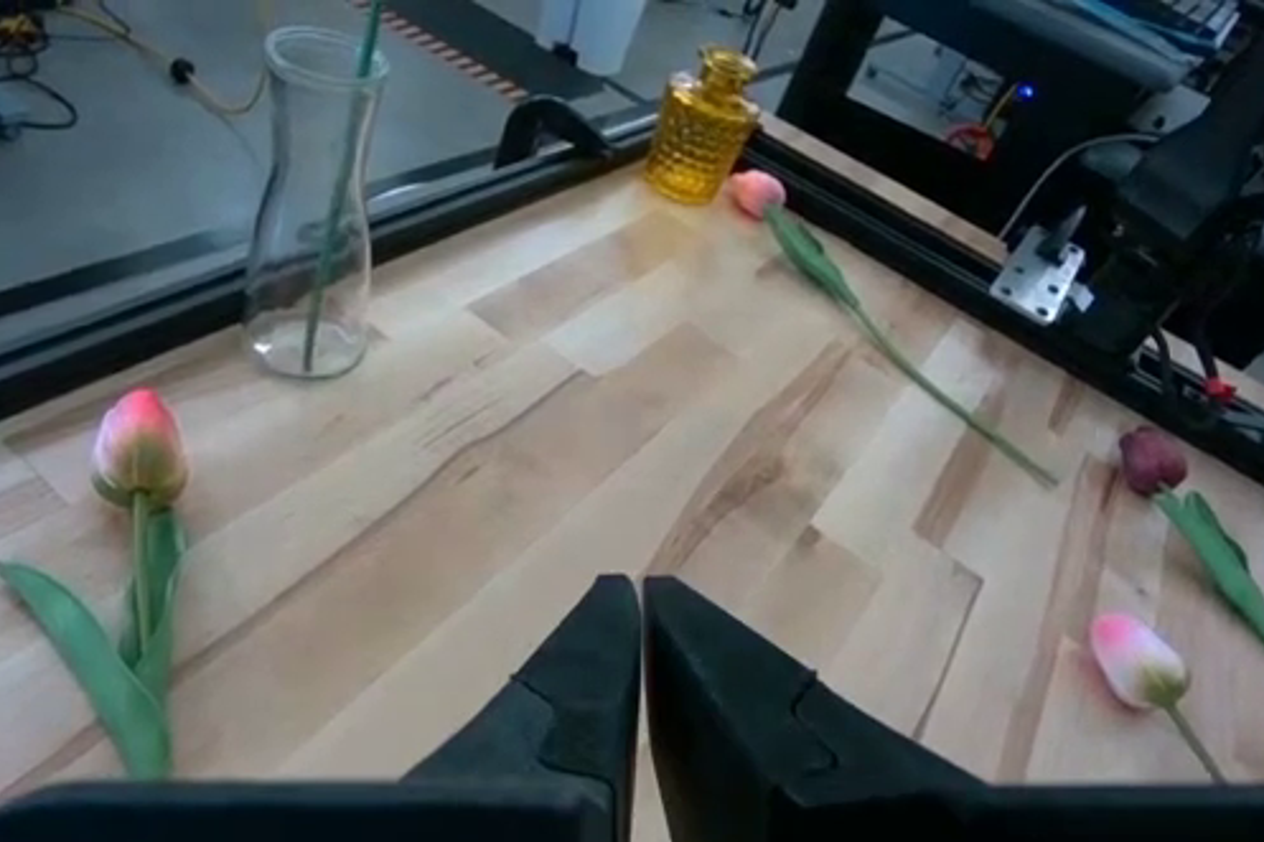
Measured in 3D, the distance from the maroon tulip located at (1150, 454) to the yellow vase located at (708, 115) is 37 centimetres.
The yellow vase located at (708, 115) is approximately 7 centimetres in width.
The true width of the maroon tulip located at (1150, 454) is 4 centimetres.
In this photo, of the pink tulip located at (138, 456) and the yellow vase located at (708, 115), the one closer to the camera is the pink tulip.
